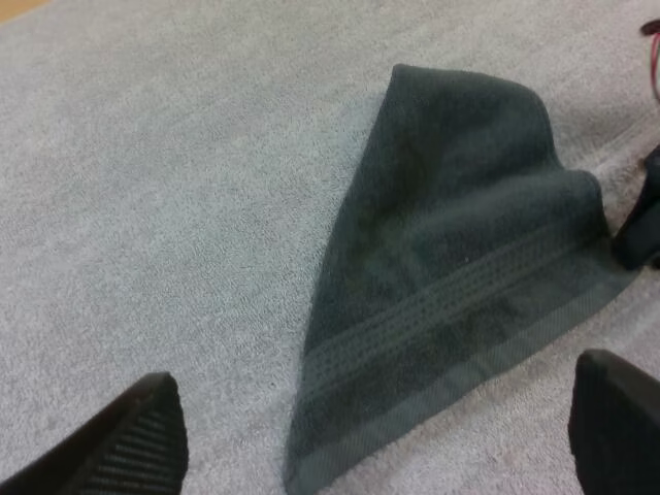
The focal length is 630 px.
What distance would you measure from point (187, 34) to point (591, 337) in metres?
0.40

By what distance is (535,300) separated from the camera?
0.41 metres

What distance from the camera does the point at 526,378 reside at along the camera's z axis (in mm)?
387

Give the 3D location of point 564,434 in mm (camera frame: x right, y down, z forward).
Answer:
(129, 103, 370)

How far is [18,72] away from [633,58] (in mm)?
503

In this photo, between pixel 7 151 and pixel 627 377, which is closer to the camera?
pixel 627 377

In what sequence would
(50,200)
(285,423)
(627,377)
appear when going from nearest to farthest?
(627,377)
(285,423)
(50,200)

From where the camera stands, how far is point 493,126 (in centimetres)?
46.1

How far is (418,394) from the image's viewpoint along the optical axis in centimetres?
38.2

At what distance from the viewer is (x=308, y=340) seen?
398 millimetres

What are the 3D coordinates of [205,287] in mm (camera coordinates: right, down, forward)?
(-92, 19, 421)

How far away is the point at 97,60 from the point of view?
0.52 meters

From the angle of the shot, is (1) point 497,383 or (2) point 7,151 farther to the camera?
(2) point 7,151

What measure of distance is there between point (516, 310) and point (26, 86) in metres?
0.42

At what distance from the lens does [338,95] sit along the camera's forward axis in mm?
502

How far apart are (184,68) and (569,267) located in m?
0.34

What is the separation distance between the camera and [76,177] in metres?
0.47

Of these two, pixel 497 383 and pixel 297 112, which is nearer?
pixel 497 383

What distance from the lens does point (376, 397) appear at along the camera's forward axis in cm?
37.9

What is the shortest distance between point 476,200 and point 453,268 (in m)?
0.06

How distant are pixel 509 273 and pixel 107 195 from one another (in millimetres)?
289

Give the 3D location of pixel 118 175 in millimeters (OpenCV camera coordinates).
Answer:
(-166, -61, 466)

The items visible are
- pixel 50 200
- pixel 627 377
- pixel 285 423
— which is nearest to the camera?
pixel 627 377
